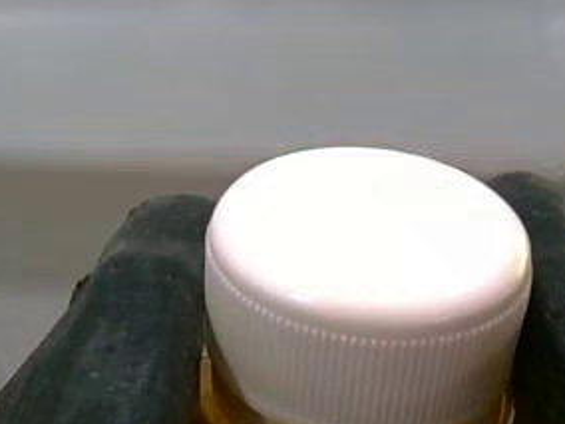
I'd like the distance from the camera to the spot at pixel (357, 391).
64 mm, roughly.
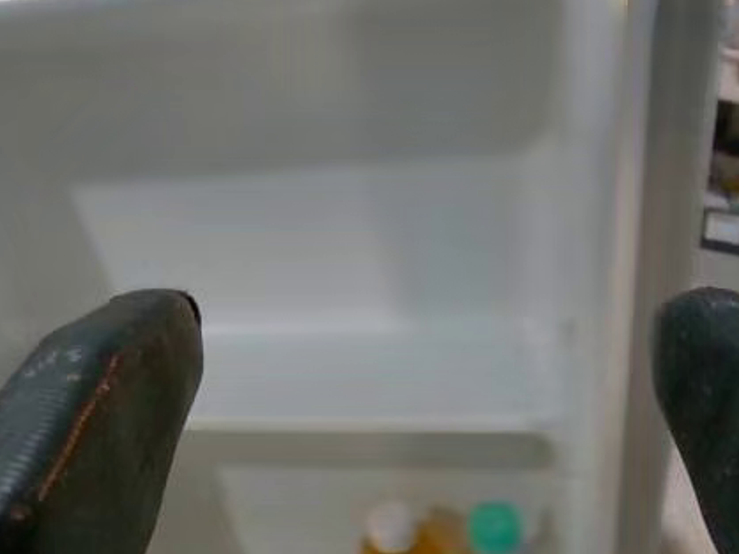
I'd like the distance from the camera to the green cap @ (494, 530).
442 mm, roughly.
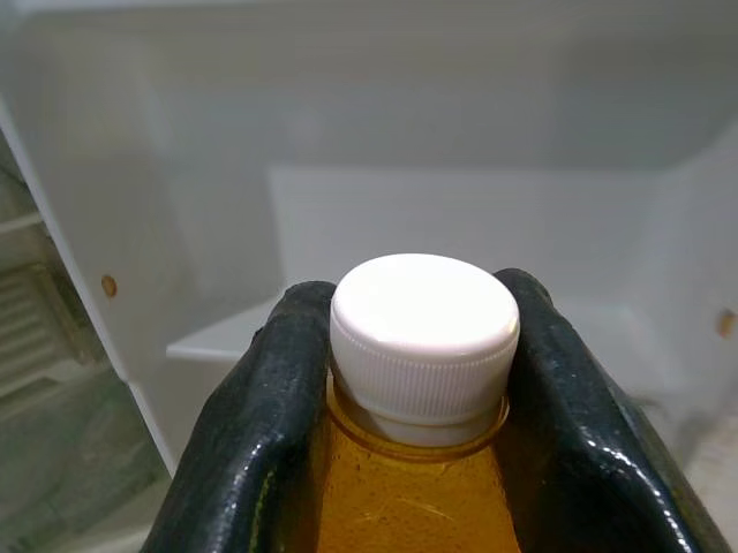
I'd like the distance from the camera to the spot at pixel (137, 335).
286 mm, roughly.
